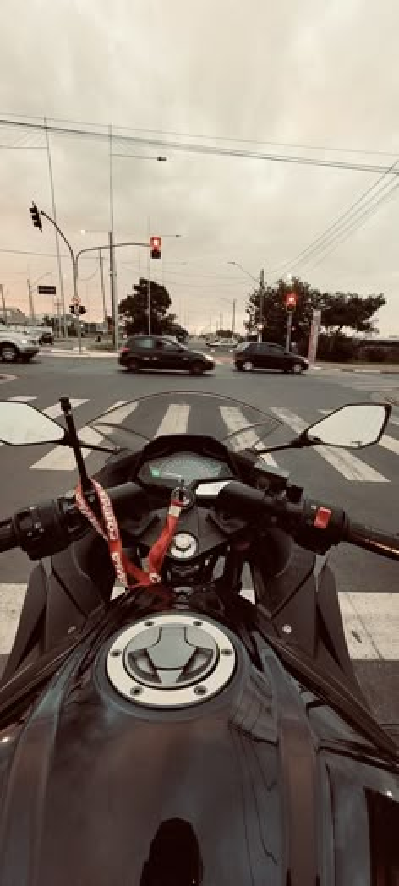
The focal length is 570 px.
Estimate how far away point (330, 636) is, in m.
0.933
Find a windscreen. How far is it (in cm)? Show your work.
Pixel: (186, 420)
Edge pixels: (93, 420), (279, 421)
Size in the image = sqrt((279 - 93)^2 + (421 - 420)^2) = 186 px
Actual size ≈ 34.7 cm
Depth = focal length * actual size / size in the image = 570 * 34.7 / 186 = 106.3 cm
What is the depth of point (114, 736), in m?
0.594
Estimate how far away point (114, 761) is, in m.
0.584
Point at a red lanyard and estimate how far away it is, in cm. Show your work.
Pixel: (117, 543)
Edge pixels: (76, 489), (159, 568)
Size in the image = sqrt((159 - 76)^2 + (568 - 489)^2) = 115 px
Actual size ≈ 15.4 cm
Depth = focal length * actual size / size in the image = 570 * 15.4 / 115 = 76.3 cm
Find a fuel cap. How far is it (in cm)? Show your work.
Pixel: (171, 661)
Edge pixels: (107, 667), (235, 655)
Size in the image = sqrt((235 - 107)^2 + (667 - 655)^2) = 129 px
Actual size ≈ 14.6 cm
Depth = focal length * actual size / size in the image = 570 * 14.6 / 129 = 64.5 cm
